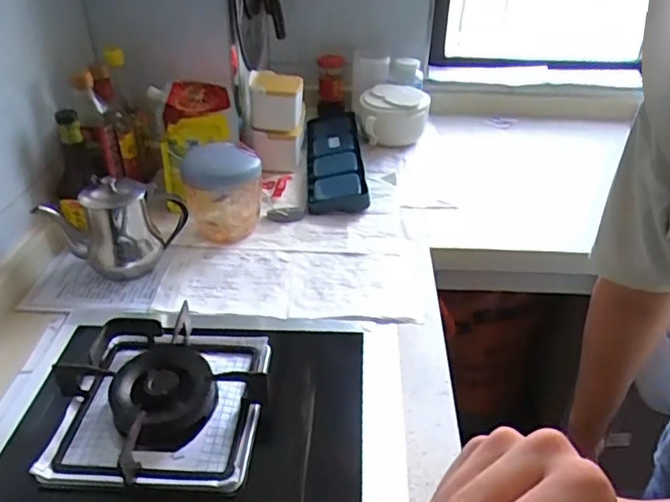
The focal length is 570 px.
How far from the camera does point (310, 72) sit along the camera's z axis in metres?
1.270

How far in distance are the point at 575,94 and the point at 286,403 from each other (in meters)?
1.092

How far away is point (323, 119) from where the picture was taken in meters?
1.232

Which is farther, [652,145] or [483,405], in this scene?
[483,405]

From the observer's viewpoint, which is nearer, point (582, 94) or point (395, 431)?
point (395, 431)

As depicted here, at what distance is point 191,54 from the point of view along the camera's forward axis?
38.57 inches

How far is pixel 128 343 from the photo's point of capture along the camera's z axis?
70.7 centimetres

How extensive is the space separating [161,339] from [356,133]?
2.102 feet

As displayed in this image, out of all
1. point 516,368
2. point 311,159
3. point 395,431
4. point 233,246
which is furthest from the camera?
point 516,368

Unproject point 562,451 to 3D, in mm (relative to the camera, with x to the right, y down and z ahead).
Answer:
(87, 77, 219)

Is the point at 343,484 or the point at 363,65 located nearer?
the point at 343,484

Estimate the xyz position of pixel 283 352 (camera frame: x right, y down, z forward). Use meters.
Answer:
(-0.066, 0.129, 0.726)

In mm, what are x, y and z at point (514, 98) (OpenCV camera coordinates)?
(421, -358, 1337)

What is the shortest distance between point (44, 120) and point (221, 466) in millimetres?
588

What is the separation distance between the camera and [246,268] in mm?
854

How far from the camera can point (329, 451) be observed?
25.97 inches

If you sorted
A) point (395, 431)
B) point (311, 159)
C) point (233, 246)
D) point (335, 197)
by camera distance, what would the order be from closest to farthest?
point (395, 431) → point (233, 246) → point (335, 197) → point (311, 159)

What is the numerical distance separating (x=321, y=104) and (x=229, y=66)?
0.278 metres

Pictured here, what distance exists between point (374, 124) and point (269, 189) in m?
0.273

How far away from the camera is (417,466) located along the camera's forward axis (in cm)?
59.3

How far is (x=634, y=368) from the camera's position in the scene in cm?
65.9

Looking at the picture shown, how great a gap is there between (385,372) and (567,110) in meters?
0.973

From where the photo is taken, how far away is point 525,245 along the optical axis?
1.933m
